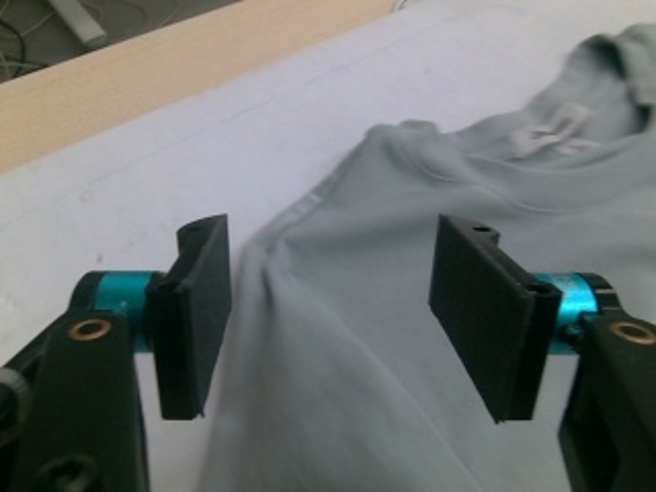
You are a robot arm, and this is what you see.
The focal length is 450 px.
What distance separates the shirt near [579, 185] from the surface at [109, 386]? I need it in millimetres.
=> Approximately 231 millimetres
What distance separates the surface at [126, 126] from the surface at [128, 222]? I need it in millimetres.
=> Approximately 59 millimetres
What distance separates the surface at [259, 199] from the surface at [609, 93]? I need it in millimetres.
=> Approximately 212 millimetres
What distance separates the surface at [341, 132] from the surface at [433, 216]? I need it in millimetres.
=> Approximately 64 millimetres
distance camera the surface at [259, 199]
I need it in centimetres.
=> Approximately 20.0 centimetres
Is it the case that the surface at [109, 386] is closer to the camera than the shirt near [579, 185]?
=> Yep
